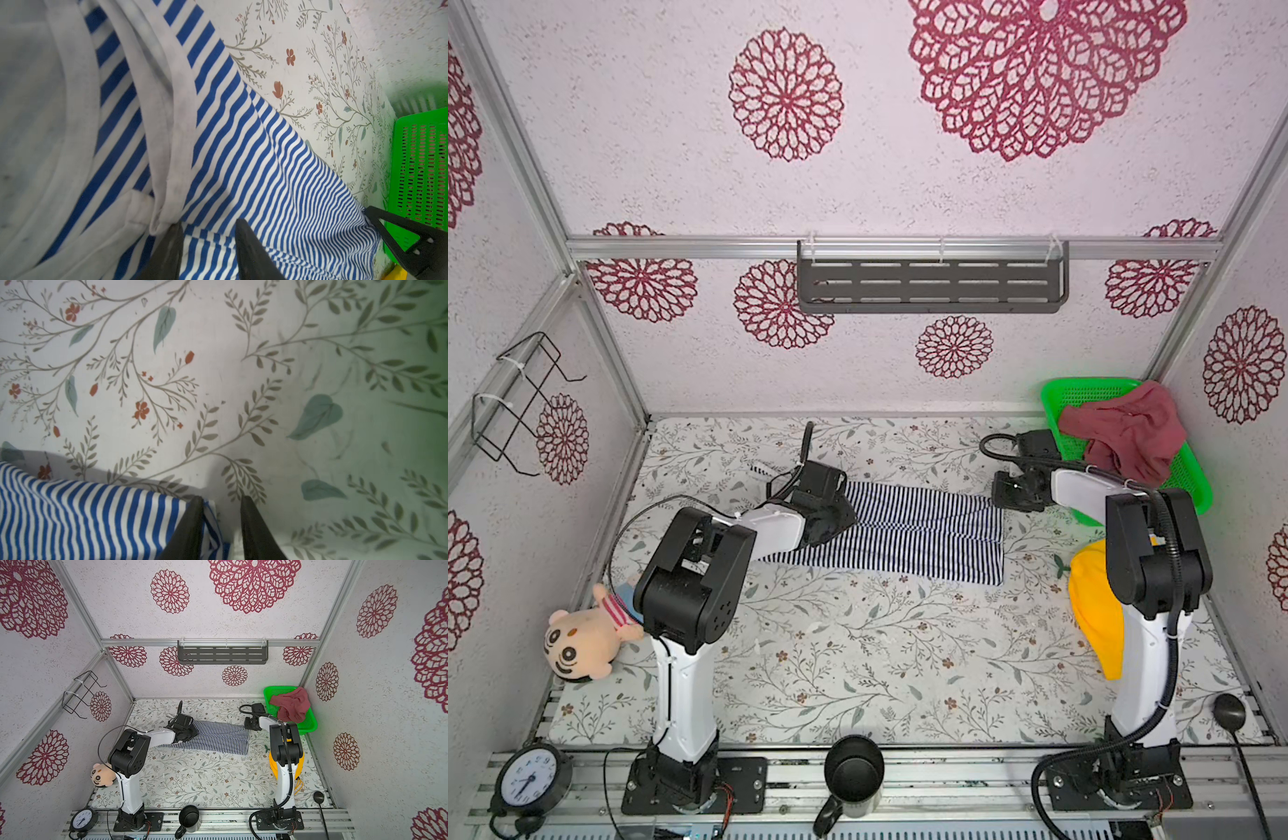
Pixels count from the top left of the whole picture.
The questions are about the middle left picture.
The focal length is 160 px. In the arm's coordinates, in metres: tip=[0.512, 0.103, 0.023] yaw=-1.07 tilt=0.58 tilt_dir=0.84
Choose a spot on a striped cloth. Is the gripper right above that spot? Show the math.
Striped cloth: at (84, 510)
Spot straight below the gripper: (225, 502)
Offset right in the picture ~ -0.102 m
Offset up in the picture ~ -0.012 m
Picture right, in the arm's axes = (cos(yaw), sin(yaw)) = (cos(-1.07), sin(-1.07)) = (0.480, -0.877)
Picture up, in the arm's axes = (-sin(yaw), cos(yaw)) = (0.877, 0.480)
Move = offset right * picture right + offset up * picture up = -0.102 * (0.480, -0.877) + (-0.012) * (0.877, 0.480) = (-0.059, 0.084) m
New position = tip + move = (0.512, 0.103) + (-0.059, 0.084) = (0.453, 0.187) m
Distance to move = sqrt((-0.059)**2 + 0.084**2) = 0.103 m
Lined up (within 0.02 m)? 0.103 >= 0.02, so no
